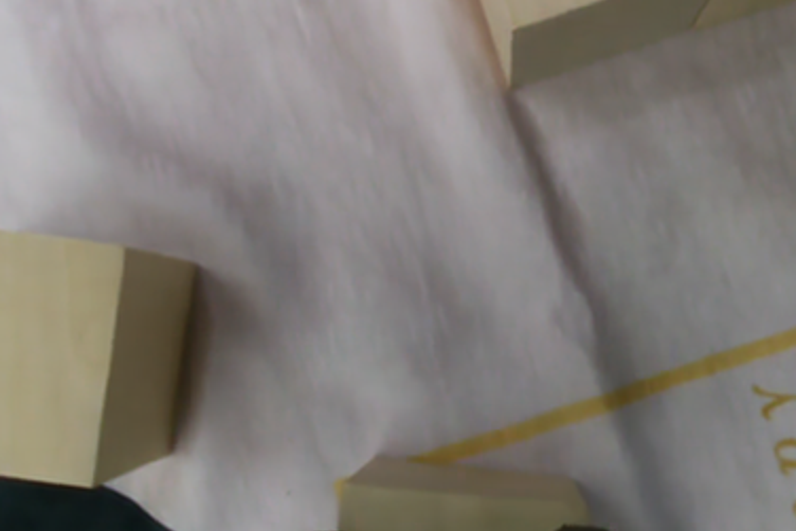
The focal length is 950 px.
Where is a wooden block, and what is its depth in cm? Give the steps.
Location: (26, 381)
Opposite edges: (14, 477), (45, 238)
Apparent size = sqrt((45 - 14)**2 + (477 - 238)**2) = 241 px
Physical size ~ 5.9 cm
Distance = focal length * physical size / apparent size = 950 * 5.9 / 241 = 23.3 cm
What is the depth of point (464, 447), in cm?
29.0
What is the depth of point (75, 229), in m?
0.298
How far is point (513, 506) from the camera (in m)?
0.212
